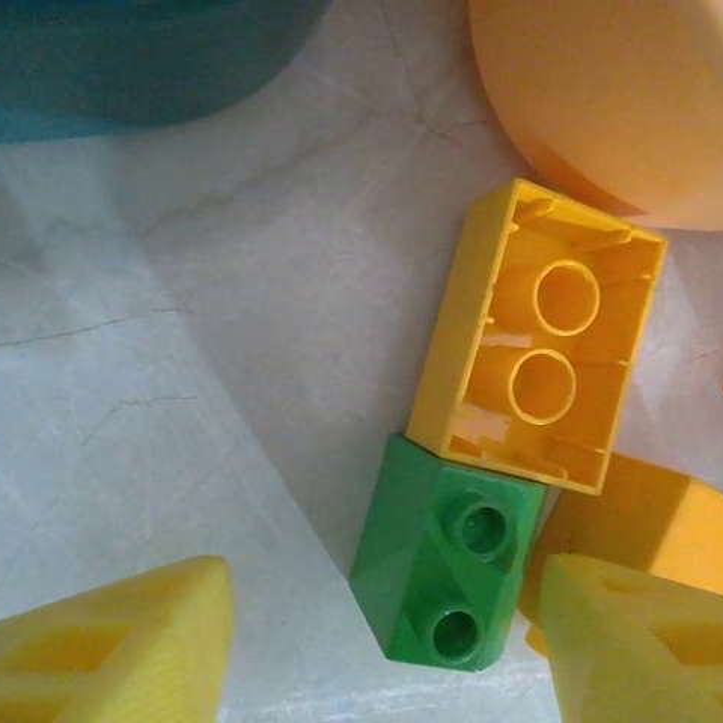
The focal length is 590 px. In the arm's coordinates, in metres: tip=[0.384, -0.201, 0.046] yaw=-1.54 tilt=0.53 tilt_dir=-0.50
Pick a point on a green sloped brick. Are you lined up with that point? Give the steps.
Green sloped brick: at (439, 565)
Spot straight below the gripper: (386, 587)
Error right in the picture ≈ 0.007 m
Error up in the picture ≈ 0.004 m
Picture right, in the arm's axes = (cos(yaw), sin(yaw)) = (cos(-1.54), sin(-1.54)) = (0.031, -1.000)
Picture up, in the arm's axes = (-sin(yaw), cos(yaw)) = (1.000, 0.031)
Move = error right × picture right + error up × picture up = 0.007 × (0.031, -1.000) + 0.004 × (1.000, 0.031) = (0.004, -0.007) m
Goal = tip + move = (0.384, -0.201) + (0.004, -0.007) = (0.388, -0.208) m
Length of the move = √(0.004² + (-0.007)²) = 0.008 m
Lined up (within 0.02 m)? 0.008 < 0.02, so yes
